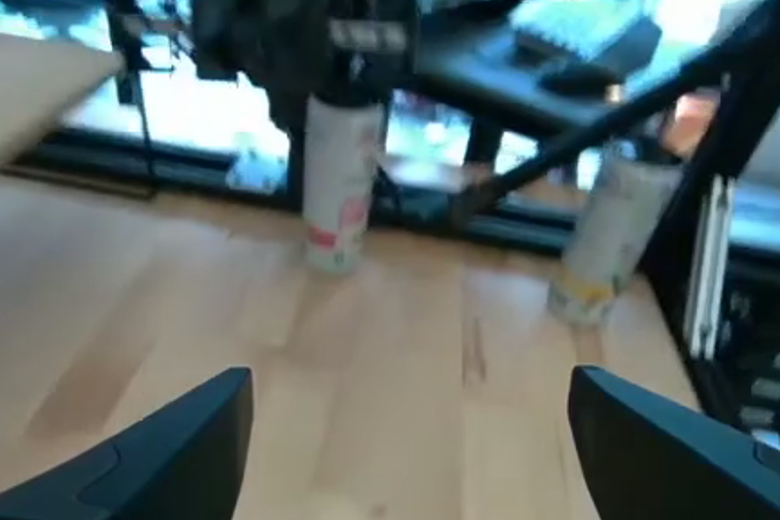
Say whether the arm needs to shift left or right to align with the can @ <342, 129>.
left
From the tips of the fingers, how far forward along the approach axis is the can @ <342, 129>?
351 millimeters
